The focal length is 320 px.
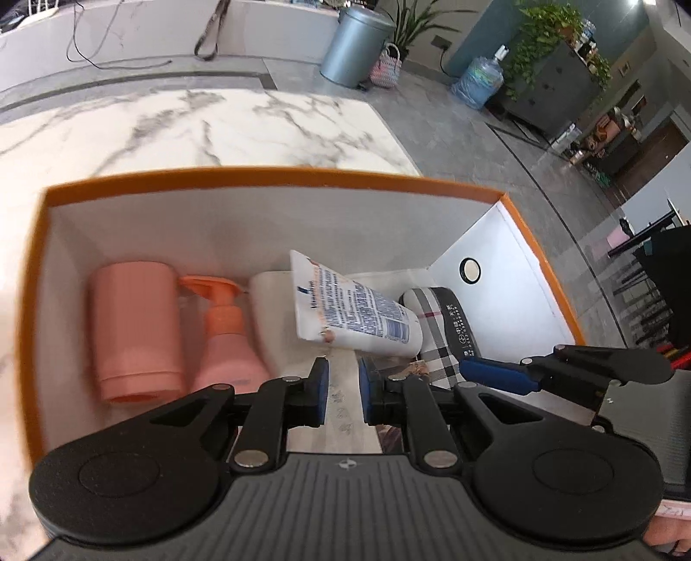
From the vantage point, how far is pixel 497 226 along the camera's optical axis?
0.240m

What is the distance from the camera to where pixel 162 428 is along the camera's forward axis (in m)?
0.064

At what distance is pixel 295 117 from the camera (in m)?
0.367

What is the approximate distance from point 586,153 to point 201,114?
4.409 meters

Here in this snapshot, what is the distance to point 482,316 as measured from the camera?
0.877 feet

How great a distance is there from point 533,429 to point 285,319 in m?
0.162

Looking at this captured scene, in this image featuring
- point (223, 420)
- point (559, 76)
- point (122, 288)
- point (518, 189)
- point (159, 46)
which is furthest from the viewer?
point (559, 76)

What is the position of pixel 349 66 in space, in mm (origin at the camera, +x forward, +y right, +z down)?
(1275, 9, -1055)

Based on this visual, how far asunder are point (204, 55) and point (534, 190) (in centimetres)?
197.7

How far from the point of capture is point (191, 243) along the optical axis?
0.162m

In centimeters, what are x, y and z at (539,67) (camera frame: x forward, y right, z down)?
(171.3, 148.1, -170.7)

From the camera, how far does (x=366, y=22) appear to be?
106.6 cm

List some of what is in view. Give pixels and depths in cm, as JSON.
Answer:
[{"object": "marble counter", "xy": [194, 125], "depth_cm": 29.5}, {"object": "orange-rimmed white box", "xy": [268, 177], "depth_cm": 14.1}, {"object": "white lotion tube", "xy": [354, 315], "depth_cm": 19.1}, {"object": "pink pump bottle", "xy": [225, 341], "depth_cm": 17.0}, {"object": "plaid pouch", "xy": [436, 332], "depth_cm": 25.2}, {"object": "pink cylinder", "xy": [134, 328], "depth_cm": 13.6}]

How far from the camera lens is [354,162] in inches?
14.34

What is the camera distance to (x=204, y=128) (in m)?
0.298

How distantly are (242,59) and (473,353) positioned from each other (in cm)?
159.1

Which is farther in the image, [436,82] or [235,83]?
[436,82]

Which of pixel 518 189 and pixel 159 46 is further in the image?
pixel 518 189
